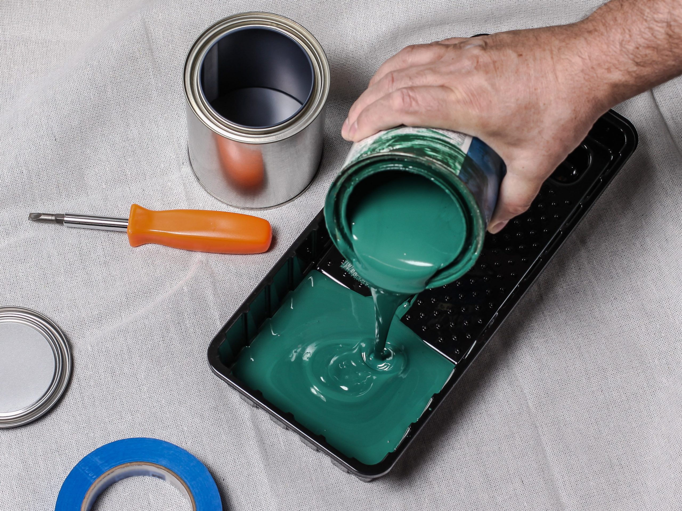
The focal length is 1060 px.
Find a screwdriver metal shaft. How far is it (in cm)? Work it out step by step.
Pixel: (82, 221)
Opposite edges: (28, 216), (127, 225)
Size in pixels = sqrt((127 - 28)^2 + (225 - 216)^2) = 99 px
True size: about 7.1 cm
Depth = focal length * true size / size in pixels = 1060 * 7.1 / 99 = 76.0 cm
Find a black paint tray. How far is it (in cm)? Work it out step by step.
Pixel: (443, 305)
Opposite edges: (242, 397), (634, 148)
Size in pixels = sqrt((634 - 242)^2 + (397 - 148)^2) = 464 px
True size: about 33.7 cm
Depth = focal length * true size / size in pixels = 1060 * 33.7 / 464 = 77.0 cm
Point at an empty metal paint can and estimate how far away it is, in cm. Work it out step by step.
Pixel: (255, 109)
Opposite edges: (252, 207), (258, 12)
Size in pixels = sqrt((258 - 252)^2 + (207 - 12)^2) = 195 px
True size: about 13.8 cm
Depth = focal length * true size / size in pixels = 1060 * 13.8 / 195 = 75.0 cm
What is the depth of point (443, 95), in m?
0.626
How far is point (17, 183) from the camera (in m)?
0.790
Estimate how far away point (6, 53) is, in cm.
82.8
